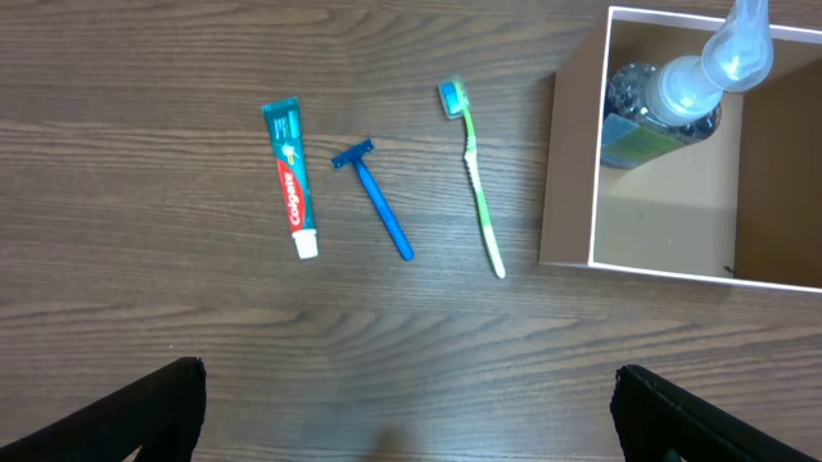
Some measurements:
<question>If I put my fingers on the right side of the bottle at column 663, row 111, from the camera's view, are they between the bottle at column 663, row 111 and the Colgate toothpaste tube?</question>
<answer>No.</answer>
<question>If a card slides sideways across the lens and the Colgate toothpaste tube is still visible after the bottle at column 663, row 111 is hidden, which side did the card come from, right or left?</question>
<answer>Right.</answer>
